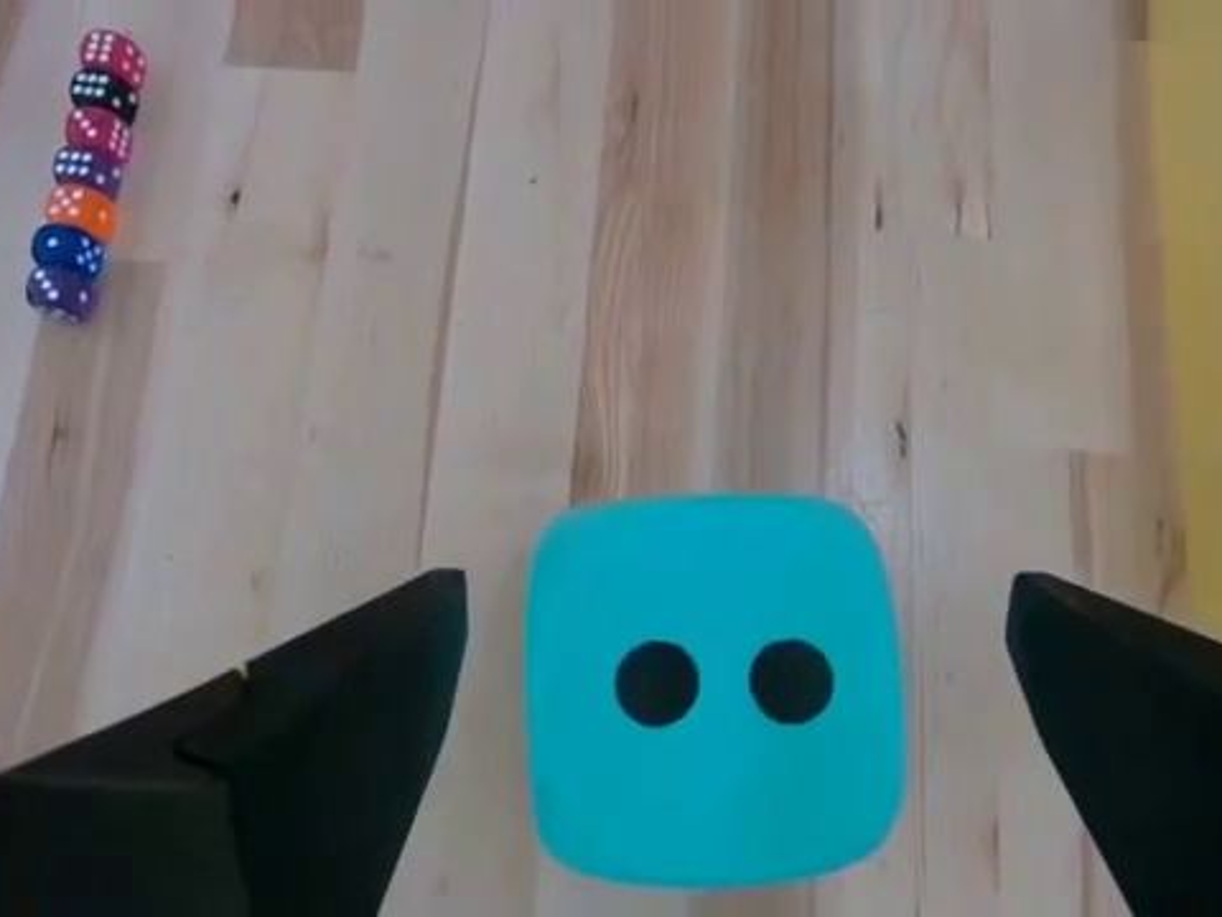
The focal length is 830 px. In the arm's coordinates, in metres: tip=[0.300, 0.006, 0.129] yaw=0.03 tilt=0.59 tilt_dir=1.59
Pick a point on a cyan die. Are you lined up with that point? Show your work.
Cyan die: pixel (716, 701)
Going straight down, the gripper lands at: (715, 621)
Gap right in the picture ≈ 0.000 m
Gap up in the picture ≈ -0.016 m
Picture right, in the arm's axes = (cos(yaw), sin(yaw)) = (cos(0.03), sin(0.03)) = (1.000, 0.030)
Picture up, in the arm's axes = (-sin(yaw), cos(yaw)) = (-0.030, 1.000)
Move = gap right * picture right + gap up * picture up = 0.000 * (1.000, 0.030) + (-0.016) * (-0.030, 1.000) = (0.000, -0.016) m
New position = tip + move = (0.300, 0.006) + (0.000, -0.016) = (0.300, -0.010) m
Distance to move = sqrt(0.000^2 + (-0.016)^2) = 0.016 m
Lined up (within 0.02 m)? 0.016 < 0.02, so yes
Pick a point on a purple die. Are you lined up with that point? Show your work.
Purple die: pixel (82, 166)
Going straight down, the gripper lands at: (715, 621)
Gap right in the picture ≈ -0.198 m
Gap up in the picture ≈ 0.144 m
Picture right, in the arm's axes = (cos(yaw), sin(yaw)) = (cos(0.03), sin(0.03)) = (1.000, 0.030)
Picture up, in the arm's axes = (-sin(yaw), cos(yaw)) = (-0.030, 1.000)
Move = gap right * picture right + gap up * picture up = -0.198 * (1.000, 0.030) + 0.144 * (-0.030, 1.000) = (-0.202, 0.138) m
New position = tip + move = (0.300, 0.006) + (-0.202, 0.138) = (0.098, 0.144) m
Distance to move = sqrt((-0.202)^2 + 0.138^2) = 0.245 m
Lined up (within 0.02 m)? 0.245 >= 0.02, so no
